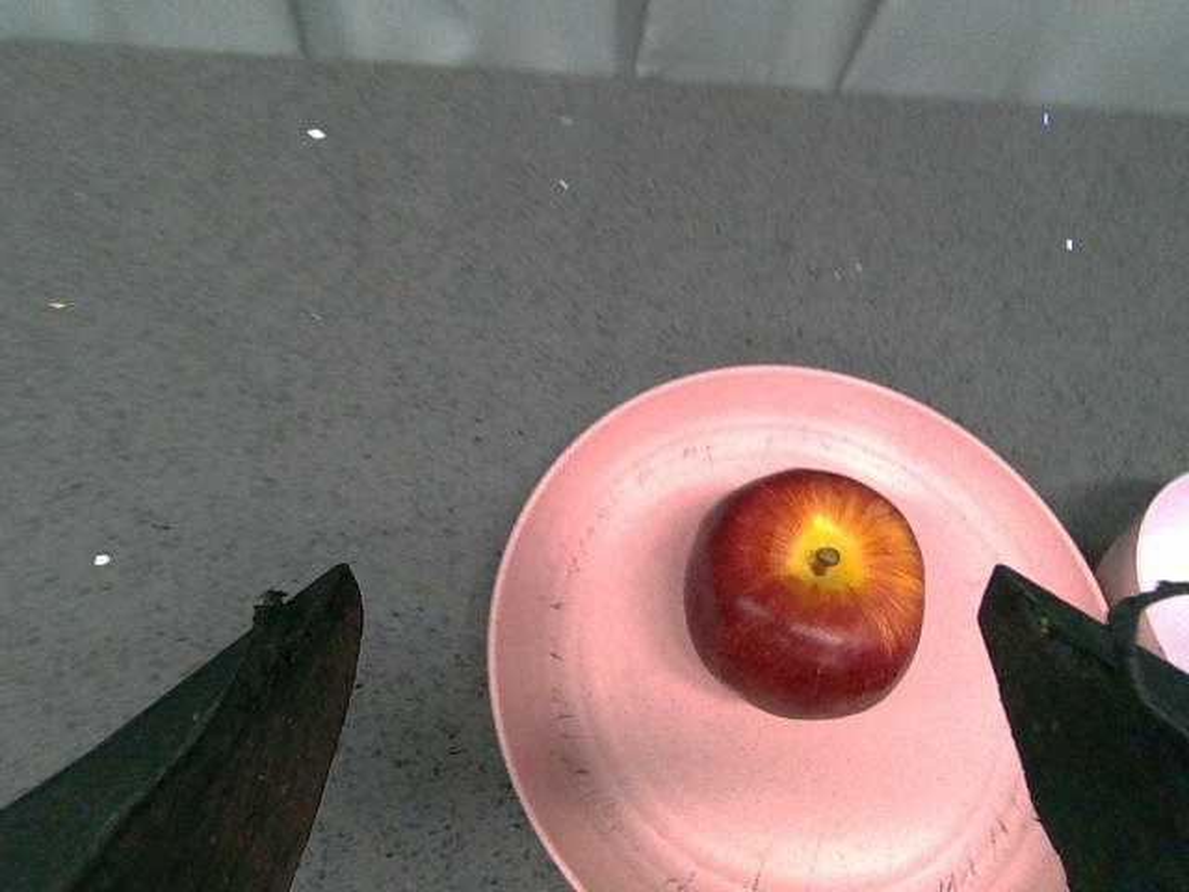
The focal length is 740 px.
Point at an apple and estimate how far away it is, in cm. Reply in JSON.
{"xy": [807, 565], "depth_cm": 22.1}
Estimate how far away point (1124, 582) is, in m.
0.274
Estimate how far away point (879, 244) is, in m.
0.392
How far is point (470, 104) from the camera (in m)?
0.424
